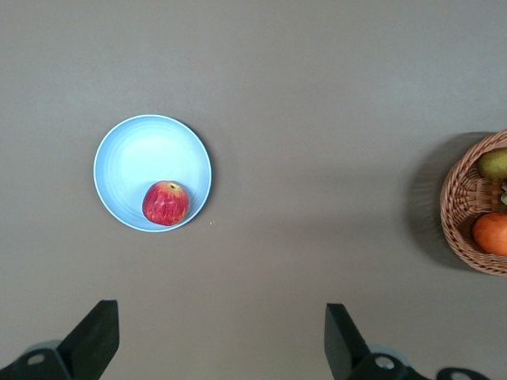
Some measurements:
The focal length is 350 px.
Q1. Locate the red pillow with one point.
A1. Can't see any red pillow.

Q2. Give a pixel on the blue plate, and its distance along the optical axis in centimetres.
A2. (147,151), 60.0 centimeters

